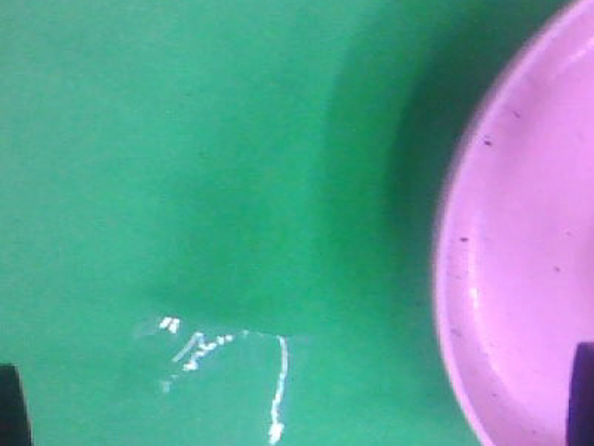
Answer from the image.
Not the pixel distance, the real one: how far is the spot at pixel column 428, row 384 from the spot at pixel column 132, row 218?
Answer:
11.3 centimetres or so.
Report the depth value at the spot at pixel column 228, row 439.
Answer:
24.5 centimetres, roughly.
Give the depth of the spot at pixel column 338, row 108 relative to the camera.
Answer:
I'd say 23.0 centimetres.
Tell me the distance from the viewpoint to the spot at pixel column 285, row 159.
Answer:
Roughly 23.1 centimetres from the viewpoint.
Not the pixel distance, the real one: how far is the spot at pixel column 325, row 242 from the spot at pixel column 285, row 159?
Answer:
The distance is about 3.1 centimetres.
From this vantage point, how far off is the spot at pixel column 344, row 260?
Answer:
Maybe 24.2 centimetres.
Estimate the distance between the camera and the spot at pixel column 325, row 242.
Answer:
It's about 24.0 centimetres away.
